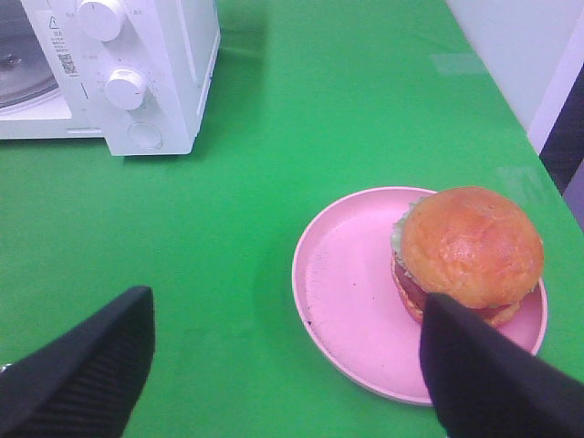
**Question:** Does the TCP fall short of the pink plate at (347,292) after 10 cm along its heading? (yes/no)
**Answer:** yes

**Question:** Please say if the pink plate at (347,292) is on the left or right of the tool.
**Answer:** right

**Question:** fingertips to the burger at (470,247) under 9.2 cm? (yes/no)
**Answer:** no

